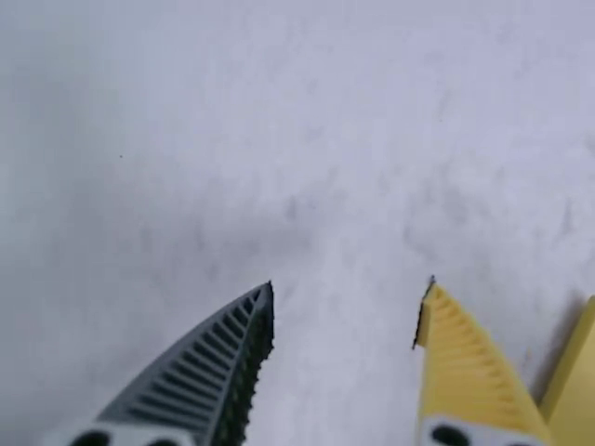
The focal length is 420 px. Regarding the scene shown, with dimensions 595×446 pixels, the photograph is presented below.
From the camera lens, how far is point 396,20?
0.666 feet

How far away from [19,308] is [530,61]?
9.79 inches

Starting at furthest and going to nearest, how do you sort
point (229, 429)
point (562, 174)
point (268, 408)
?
1. point (562, 174)
2. point (268, 408)
3. point (229, 429)

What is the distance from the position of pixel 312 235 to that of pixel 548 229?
0.101m

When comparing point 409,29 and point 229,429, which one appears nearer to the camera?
point 229,429

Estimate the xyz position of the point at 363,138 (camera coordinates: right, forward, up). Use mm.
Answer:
(30, 187, 38)

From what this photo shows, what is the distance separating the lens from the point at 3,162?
180 mm

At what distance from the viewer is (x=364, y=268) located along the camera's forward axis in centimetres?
17.4

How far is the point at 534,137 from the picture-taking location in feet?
0.625

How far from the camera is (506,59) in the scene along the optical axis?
0.200 m

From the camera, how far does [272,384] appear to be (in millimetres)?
162

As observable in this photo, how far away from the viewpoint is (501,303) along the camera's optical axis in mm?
172

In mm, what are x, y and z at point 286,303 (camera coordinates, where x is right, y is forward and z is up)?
(-4, 169, -32)

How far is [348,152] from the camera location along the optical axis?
18.5 centimetres

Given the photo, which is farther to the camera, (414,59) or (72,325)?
(414,59)

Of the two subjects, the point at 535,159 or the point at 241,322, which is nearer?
the point at 241,322

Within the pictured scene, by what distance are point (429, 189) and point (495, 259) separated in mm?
40

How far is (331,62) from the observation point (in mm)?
196

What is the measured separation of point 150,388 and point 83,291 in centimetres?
10.0

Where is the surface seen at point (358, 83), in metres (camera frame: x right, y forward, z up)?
(0.028, 0.194, 0.065)

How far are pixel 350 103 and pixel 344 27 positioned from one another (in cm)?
4.0

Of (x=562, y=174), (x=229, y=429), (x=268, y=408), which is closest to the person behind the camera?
(x=229, y=429)

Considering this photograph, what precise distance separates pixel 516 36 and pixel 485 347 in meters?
0.170
